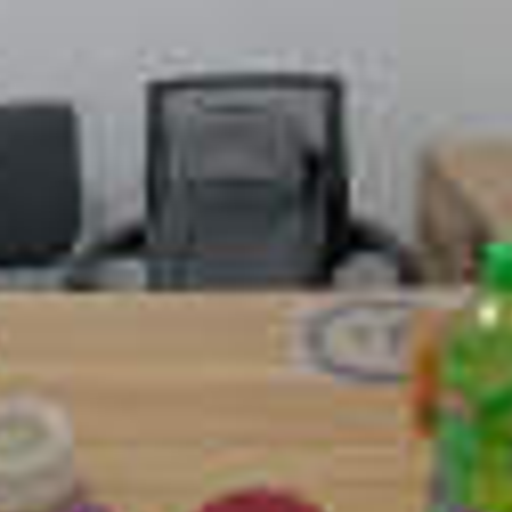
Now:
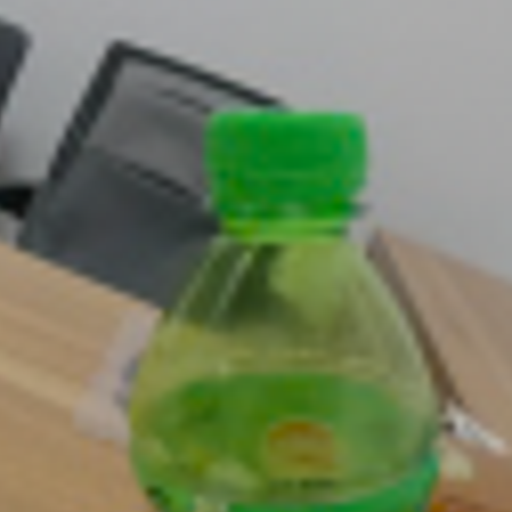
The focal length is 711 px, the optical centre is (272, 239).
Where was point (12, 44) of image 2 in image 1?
[60, 118]
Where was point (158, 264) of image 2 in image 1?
[266, 244]
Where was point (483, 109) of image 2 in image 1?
[468, 5]
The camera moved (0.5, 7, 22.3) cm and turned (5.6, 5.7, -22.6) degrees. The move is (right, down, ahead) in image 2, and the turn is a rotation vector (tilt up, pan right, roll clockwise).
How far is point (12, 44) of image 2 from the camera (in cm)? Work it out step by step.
In image 1: (60, 118)
Lens distortion: too large to triangulate
Depth by eye ≈ 132.4 cm
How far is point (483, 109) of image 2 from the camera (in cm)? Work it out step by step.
In image 1: (468, 5)
Lens distortion: too large to triangulate
Depth by eye ≈ 155.2 cm
